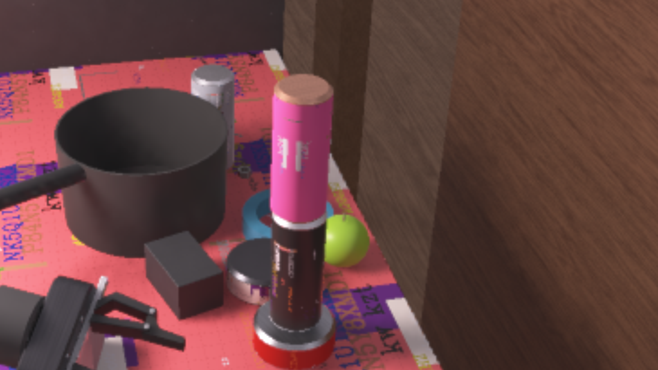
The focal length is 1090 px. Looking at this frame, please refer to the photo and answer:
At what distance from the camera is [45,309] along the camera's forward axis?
35.79 inches

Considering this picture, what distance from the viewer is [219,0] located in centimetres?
162.4

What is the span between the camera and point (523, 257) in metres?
1.633

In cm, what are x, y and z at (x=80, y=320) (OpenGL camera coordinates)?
(-21.1, -11.4, -91.2)

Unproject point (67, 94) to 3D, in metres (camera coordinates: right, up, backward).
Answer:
(-0.374, 0.129, -1.544)

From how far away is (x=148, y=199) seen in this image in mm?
1192

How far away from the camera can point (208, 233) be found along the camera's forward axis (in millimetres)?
1273

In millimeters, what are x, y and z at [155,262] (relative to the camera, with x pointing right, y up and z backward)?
(-187, -84, -1166)

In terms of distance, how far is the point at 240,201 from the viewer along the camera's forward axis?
1344mm

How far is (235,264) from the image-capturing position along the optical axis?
1.182m

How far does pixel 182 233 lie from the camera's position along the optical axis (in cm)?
120.2

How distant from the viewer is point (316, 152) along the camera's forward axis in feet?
3.206
